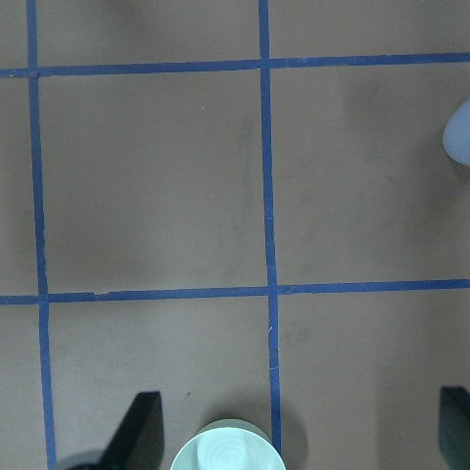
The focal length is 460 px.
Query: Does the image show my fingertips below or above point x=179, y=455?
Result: above
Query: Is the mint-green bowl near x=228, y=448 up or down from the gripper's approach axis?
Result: down
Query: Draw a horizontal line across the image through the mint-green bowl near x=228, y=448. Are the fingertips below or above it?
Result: above
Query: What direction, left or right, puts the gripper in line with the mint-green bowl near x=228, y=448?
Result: left
